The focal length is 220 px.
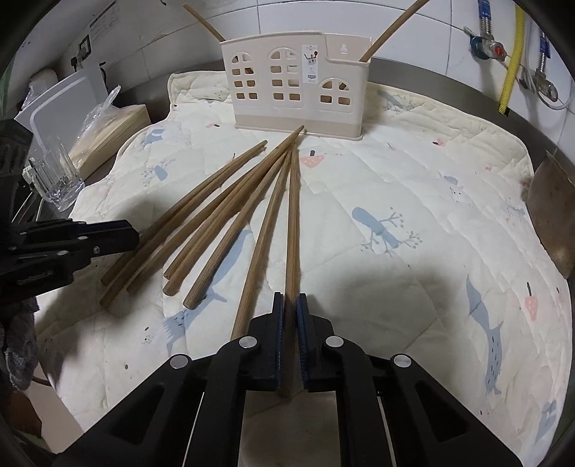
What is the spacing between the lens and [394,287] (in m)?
0.129

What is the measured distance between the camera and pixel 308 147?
0.241 m

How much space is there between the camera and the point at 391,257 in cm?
14.3

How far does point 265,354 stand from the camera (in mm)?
75

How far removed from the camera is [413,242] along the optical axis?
150 millimetres

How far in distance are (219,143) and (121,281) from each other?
0.216 m

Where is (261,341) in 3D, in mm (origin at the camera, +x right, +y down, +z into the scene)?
(-11, 39, 83)

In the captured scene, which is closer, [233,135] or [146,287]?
[146,287]

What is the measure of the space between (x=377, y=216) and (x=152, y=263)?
0.183 m

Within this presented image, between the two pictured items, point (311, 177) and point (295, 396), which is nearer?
point (295, 396)

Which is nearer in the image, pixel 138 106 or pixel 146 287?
pixel 146 287

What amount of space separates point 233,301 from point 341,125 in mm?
240

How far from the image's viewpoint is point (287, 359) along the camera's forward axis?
0.106m

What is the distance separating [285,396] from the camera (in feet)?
0.310

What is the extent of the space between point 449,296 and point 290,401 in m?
0.122

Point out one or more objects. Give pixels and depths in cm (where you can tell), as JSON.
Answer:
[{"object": "clear glass", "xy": [57, 180]}, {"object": "cloth", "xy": [413, 197], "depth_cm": 18.2}, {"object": "wrapped wooden box", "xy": [107, 125]}]

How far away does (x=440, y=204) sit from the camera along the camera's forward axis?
176mm

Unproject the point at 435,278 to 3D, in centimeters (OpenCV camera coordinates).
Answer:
(10.4, 2.4, 12.9)
